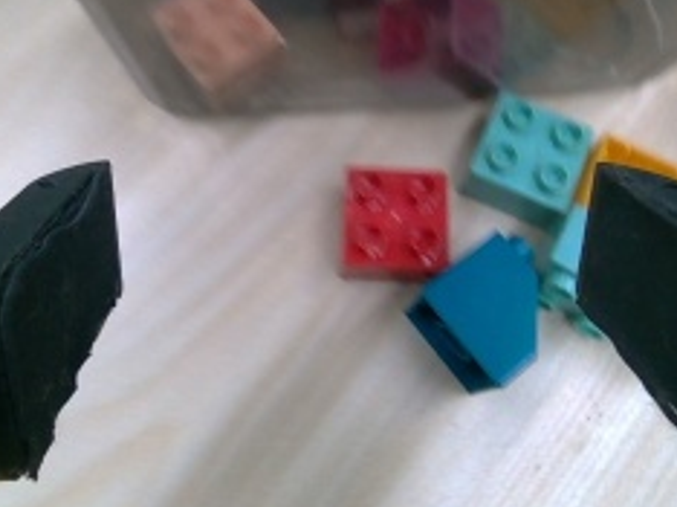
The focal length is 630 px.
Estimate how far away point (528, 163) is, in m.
0.198
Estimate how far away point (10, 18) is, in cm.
24.6
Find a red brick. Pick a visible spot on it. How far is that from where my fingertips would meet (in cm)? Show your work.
Where the fingertips would meet: at (351, 209), depth ≈ 11.4 cm
Red brick: at (397, 224), depth ≈ 19.1 cm
Ahead = object depth - fingertip depth = 19.1 - 11.4 = 7.7 cm
Right of the fingertips ≈ 2.1 cm
Down from the fingertips ≈ 1.0 cm
Total distance = sqrt(ahead^2 + right^2 + down^2) = sqrt(7.7^2 + 2.1^2 + 1.0^2) = 8.0 cm
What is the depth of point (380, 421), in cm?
18.7
